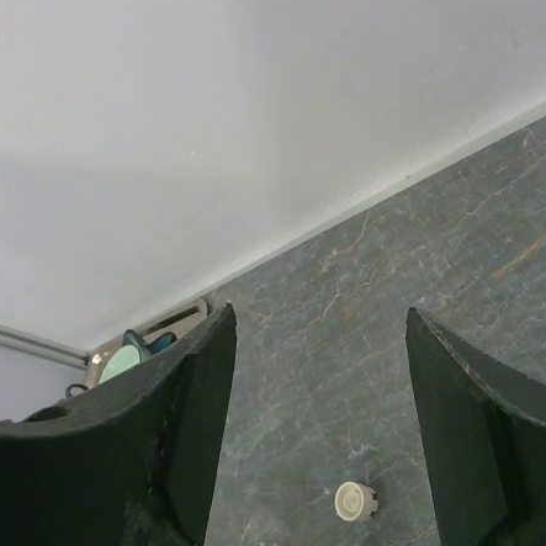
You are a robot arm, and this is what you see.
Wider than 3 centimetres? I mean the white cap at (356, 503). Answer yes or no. yes
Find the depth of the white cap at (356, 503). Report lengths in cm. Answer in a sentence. The camera is separated from the white cap at (356, 503) by 43.9 centimetres.
